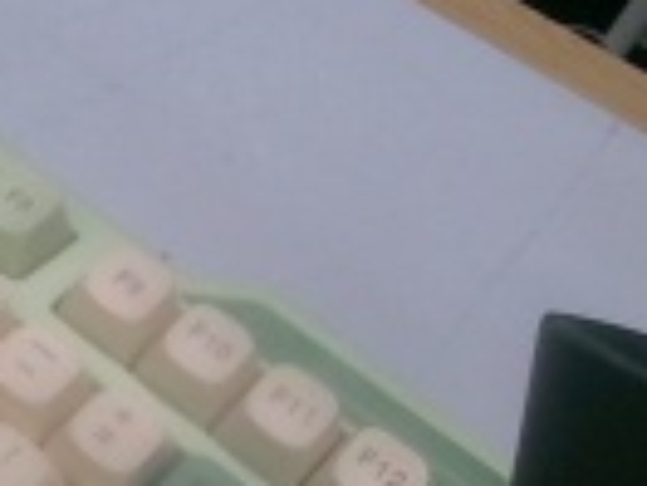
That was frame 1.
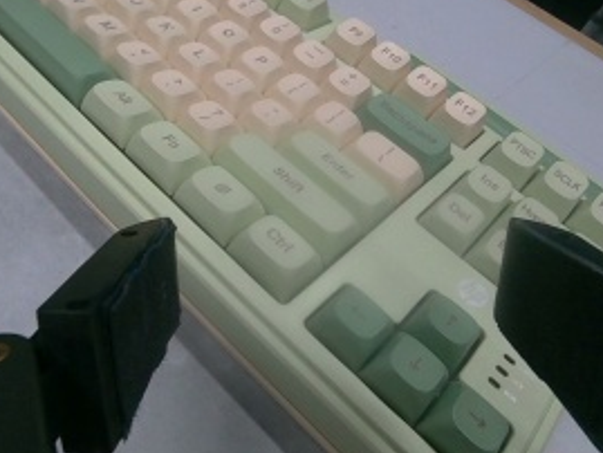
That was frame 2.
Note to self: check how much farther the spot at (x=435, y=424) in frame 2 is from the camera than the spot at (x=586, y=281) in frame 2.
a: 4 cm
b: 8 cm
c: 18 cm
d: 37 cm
a
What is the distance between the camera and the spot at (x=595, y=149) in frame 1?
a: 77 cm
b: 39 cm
b
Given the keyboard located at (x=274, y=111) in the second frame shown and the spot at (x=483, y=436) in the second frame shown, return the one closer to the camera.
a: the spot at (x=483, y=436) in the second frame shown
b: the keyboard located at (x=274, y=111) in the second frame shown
a
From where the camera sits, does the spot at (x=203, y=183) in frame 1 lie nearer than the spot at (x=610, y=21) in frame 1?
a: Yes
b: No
a
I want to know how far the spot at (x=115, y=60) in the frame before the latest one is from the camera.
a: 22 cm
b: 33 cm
b
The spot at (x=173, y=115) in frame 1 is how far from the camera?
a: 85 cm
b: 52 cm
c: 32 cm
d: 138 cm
c
